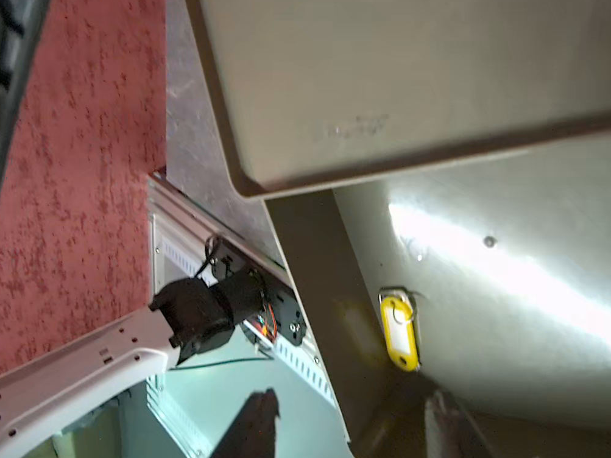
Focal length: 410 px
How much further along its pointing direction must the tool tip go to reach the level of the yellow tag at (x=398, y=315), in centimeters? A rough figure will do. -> 13 cm
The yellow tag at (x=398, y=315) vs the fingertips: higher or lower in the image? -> higher
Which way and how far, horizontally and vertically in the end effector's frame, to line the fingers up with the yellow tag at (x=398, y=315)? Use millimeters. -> right: 32 mm / down: 96 mm
